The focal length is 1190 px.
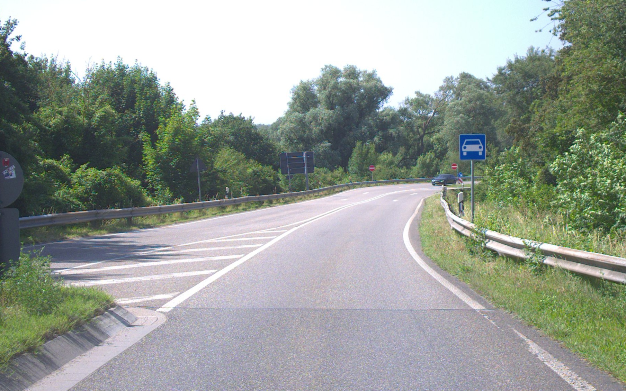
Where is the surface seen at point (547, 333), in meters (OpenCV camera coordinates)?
(2.30, 1.35, 11.66)

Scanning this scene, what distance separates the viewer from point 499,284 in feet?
51.8

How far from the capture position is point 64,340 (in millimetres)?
9983

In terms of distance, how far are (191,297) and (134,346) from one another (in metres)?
4.40

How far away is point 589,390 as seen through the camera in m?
8.53

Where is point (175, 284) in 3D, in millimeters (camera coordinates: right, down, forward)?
(-1921, 1236, 16522)

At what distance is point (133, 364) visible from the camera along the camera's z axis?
9507 mm

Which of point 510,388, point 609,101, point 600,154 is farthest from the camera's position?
point 609,101

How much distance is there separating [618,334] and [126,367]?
4590 mm

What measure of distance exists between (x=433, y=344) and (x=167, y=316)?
3.22 m

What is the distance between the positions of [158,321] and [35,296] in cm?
189

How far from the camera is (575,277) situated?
15898mm

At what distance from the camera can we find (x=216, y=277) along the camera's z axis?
17997mm

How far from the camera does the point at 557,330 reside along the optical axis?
37.2 feet

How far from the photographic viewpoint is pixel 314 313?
13.1 meters

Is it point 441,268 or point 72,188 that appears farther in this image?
point 72,188

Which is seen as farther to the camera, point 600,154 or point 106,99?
point 106,99

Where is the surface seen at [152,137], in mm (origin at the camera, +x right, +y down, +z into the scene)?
(-9715, -3507, 71804)

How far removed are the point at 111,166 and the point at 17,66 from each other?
2106 cm

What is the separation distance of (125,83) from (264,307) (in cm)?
6146

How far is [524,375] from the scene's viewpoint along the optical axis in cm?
919

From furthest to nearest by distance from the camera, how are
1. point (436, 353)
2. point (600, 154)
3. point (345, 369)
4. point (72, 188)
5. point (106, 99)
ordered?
point (106, 99)
point (72, 188)
point (600, 154)
point (436, 353)
point (345, 369)

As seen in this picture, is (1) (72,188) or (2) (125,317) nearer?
(2) (125,317)
